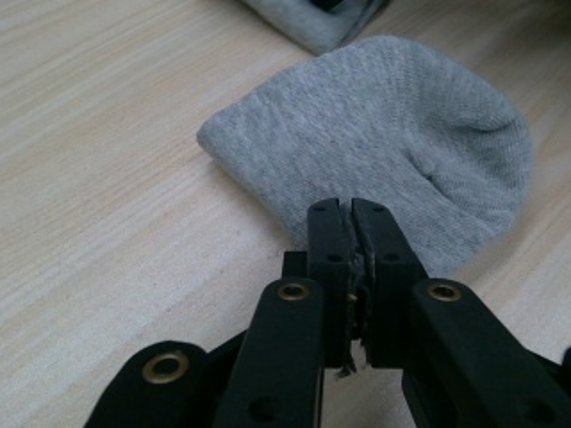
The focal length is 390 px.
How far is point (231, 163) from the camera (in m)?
0.10
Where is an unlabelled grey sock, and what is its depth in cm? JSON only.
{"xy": [377, 123], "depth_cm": 11.1}
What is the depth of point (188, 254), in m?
0.12
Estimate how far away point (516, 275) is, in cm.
11.5
